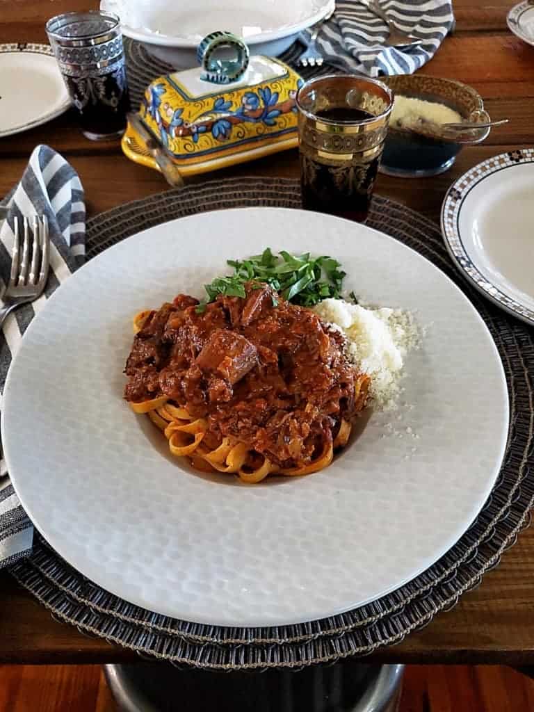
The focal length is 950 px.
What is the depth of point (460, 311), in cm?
64.5
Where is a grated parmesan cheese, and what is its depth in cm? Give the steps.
Location: (374, 343)
Edge pixels: (341, 299), (401, 391)
Span in pixels = √((401 - 341)² + (391 - 299)²) = 110 px
Physical span ≈ 7.4 cm
Depth = focal length × physical span / span in pixels = 950 × 7.4 / 110 = 63.9 cm
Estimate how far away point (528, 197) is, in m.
0.755
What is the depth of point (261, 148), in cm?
80.9
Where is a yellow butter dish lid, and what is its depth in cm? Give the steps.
Location: (218, 109)
Edge pixels: (122, 142), (302, 82)
Span in pixels = √((302 - 122)² + (142 - 82)²) = 190 px
Physical span ≈ 15.9 cm
Depth = focal length × physical span / span in pixels = 950 × 15.9 / 190 = 79.5 cm
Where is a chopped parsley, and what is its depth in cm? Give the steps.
Location: (282, 278)
Edge pixels: (205, 286), (345, 274)
Span in pixels = √((345 - 205)² + (286 - 274)²) = 141 px
Physical span ≈ 9.8 cm
Depth = focal length × physical span / span in pixels = 950 × 9.8 / 141 = 66.0 cm
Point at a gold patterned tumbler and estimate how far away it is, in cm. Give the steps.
Location: (341, 142)
Edge pixels: (335, 213), (347, 74)
Span in pixels = √((347 - 335)² + (213 - 74)²) = 140 px
Physical span ≈ 10.7 cm
Depth = focal length × physical span / span in pixels = 950 × 10.7 / 140 = 72.6 cm
